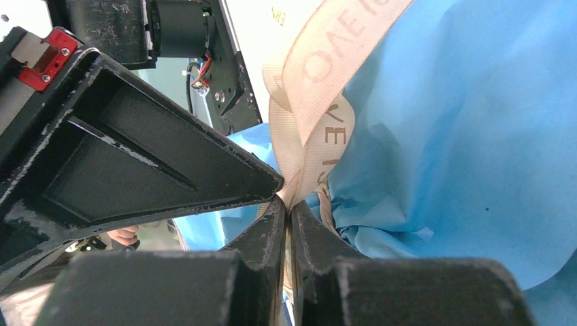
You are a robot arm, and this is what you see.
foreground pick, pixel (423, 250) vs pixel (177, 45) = Pixel (423, 250)
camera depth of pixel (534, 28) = 77 mm
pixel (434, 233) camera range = 118 mm
